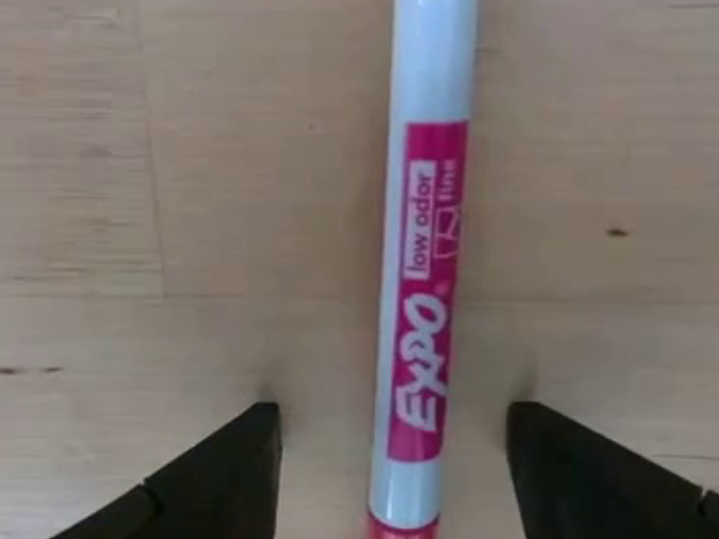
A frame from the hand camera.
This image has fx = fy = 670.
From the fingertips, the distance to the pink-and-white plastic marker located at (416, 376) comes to 22 mm.
